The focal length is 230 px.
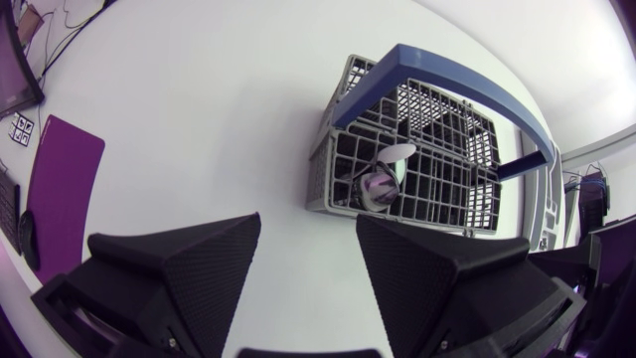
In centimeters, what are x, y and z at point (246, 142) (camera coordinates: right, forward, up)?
(-8.0, 28.3, 2.5)

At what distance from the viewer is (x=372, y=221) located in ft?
0.29

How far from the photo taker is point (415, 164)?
0.19 meters

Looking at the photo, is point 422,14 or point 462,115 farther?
point 422,14

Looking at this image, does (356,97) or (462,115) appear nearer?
(356,97)

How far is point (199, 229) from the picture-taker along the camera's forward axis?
6.9 cm

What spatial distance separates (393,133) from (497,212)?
172 mm

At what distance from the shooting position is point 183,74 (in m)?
0.29

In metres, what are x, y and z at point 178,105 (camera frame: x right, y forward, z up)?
(-0.187, 0.277, 0.081)

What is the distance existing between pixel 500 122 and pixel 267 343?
649mm

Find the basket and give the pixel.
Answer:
(417,149)

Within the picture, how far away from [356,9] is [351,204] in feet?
1.38

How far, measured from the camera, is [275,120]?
297 millimetres

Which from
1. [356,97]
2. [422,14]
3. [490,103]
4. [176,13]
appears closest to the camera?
[490,103]

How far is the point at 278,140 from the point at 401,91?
0.539ft

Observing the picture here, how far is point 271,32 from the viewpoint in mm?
333

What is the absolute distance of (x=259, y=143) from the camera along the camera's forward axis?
28.6 cm

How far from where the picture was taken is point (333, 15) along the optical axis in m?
0.37
